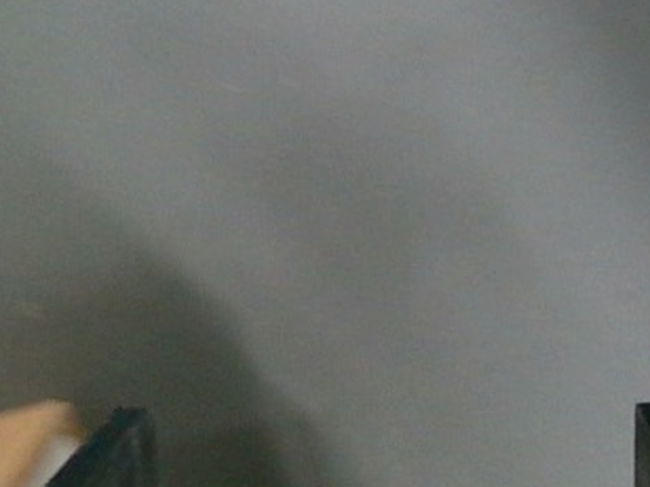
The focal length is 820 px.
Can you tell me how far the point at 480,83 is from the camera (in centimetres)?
41.1

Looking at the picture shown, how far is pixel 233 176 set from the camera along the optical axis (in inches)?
17.33

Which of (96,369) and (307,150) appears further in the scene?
(96,369)

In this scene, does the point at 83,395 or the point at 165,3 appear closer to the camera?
the point at 165,3

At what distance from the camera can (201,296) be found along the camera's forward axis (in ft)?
1.540

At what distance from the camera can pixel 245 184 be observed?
44.2 cm

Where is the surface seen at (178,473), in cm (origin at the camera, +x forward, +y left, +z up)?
(51.6, 8.3, -13.3)

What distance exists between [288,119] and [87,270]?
13.8 centimetres

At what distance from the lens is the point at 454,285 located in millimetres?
458

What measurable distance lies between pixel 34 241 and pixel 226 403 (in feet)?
0.455

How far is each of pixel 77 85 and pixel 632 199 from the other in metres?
0.297

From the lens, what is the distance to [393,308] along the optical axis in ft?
1.527

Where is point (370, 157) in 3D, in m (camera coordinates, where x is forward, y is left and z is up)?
(0.431, -0.024, 0.046)

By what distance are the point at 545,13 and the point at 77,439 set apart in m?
0.357

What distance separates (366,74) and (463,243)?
0.107 metres

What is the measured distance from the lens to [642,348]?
18.36 inches

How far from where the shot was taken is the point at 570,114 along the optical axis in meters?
0.415

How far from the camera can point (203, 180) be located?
44.2 cm

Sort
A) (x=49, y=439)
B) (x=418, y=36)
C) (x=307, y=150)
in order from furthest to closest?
(x=49, y=439), (x=307, y=150), (x=418, y=36)

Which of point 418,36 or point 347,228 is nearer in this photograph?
point 418,36

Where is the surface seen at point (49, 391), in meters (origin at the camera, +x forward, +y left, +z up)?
(0.498, 0.152, -0.081)

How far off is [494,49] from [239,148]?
0.465 feet

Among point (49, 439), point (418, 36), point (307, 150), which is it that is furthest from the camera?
point (49, 439)
